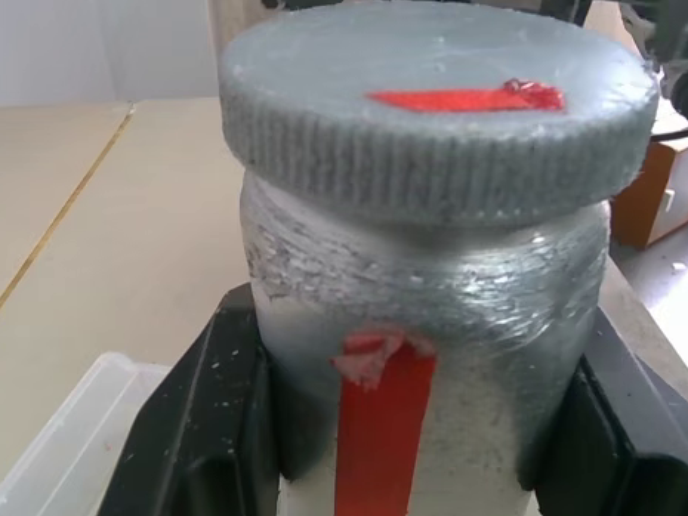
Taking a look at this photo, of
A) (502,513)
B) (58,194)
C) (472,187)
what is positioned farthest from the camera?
(58,194)

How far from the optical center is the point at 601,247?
0.063m

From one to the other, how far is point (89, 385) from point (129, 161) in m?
0.301

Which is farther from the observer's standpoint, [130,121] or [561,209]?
[130,121]

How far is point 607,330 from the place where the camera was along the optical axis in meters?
0.076

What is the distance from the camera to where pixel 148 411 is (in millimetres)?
66

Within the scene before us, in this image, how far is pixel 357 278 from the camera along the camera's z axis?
0.058 m

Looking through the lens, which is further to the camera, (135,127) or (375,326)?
(135,127)

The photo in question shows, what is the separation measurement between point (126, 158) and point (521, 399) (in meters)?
0.500

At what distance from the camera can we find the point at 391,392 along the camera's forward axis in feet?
0.204

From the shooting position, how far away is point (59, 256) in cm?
38.5

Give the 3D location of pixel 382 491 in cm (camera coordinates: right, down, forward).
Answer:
(0.5, 2.9, 7.1)

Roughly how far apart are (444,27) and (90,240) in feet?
1.235

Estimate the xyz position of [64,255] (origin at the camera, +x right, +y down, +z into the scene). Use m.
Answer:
(-0.187, -0.002, 0.385)

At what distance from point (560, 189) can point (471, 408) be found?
0.084ft

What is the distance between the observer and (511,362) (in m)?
0.062

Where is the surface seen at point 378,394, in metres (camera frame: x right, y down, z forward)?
(0.004, 0.015, 0.062)

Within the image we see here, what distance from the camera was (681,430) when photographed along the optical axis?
63mm

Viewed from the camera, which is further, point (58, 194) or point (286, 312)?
point (58, 194)

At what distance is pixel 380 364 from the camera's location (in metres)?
0.061

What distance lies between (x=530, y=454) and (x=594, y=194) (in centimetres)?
3.6

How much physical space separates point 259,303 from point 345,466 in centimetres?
2.2

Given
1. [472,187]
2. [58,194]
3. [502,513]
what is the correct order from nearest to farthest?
1. [472,187]
2. [502,513]
3. [58,194]
